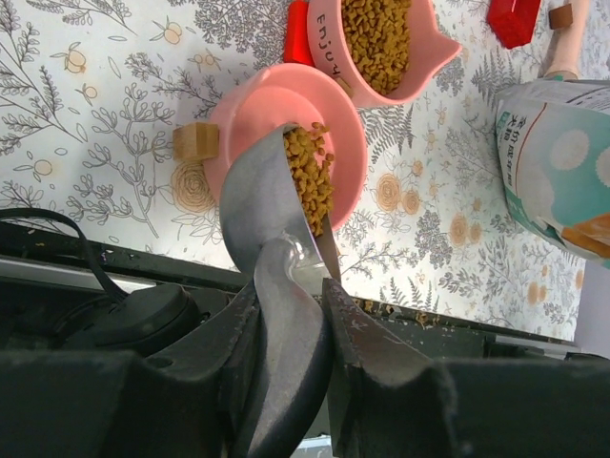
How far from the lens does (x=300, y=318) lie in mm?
111

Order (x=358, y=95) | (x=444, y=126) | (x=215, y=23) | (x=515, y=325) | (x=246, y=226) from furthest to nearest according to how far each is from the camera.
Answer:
(x=515, y=325), (x=444, y=126), (x=358, y=95), (x=215, y=23), (x=246, y=226)

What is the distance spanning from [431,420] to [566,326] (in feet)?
3.007

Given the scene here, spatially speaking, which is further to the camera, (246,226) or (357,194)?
(357,194)

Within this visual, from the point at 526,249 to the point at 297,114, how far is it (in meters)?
0.506

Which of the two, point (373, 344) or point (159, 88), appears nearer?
point (373, 344)

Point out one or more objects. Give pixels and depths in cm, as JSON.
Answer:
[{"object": "metal scoop", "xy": [262, 191], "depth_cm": 16.3}]

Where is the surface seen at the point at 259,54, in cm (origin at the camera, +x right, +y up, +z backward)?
(-3.6, 13.9, -32.7)

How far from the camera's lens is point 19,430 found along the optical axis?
3.0 cm

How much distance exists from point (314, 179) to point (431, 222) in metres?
0.289

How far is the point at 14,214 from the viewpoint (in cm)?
22.6

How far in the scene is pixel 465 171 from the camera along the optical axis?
52.8 cm

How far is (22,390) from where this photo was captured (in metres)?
0.032

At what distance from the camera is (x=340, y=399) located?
0.088 meters

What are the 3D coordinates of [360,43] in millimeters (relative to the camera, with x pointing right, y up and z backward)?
(47, 155, -344)

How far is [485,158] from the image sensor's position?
1.830ft

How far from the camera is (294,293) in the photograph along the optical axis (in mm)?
121

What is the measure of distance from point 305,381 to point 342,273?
306 mm
